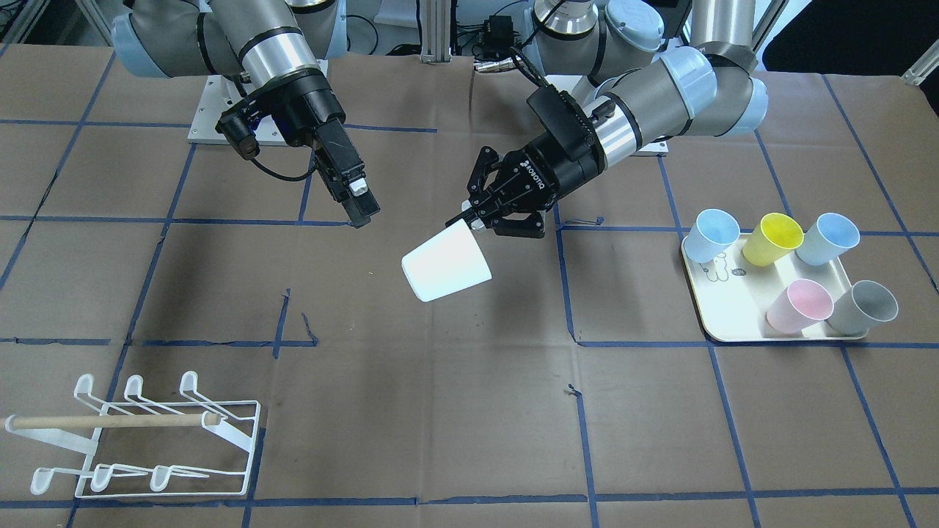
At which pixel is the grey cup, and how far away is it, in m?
(866, 303), 0.883 m
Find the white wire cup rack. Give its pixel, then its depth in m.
(111, 440), 0.749 m
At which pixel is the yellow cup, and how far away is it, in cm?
(775, 236), 94.1 cm
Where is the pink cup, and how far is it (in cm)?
(804, 302), 88.1 cm
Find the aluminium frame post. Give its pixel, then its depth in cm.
(436, 15), 109.4 cm
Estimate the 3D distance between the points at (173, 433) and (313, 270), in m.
0.327
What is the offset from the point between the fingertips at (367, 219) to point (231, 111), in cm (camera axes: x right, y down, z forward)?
-12.8, -10.6, -6.9
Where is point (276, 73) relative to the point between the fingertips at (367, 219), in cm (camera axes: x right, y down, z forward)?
-8.6, -15.0, -5.6
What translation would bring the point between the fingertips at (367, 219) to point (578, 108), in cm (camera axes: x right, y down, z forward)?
22.8, -10.1, -9.7
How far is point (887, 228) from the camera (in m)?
1.026
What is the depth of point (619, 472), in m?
0.766
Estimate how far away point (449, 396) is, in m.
0.808
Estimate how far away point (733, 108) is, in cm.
65.6
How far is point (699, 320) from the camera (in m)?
0.894
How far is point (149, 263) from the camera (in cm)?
90.3
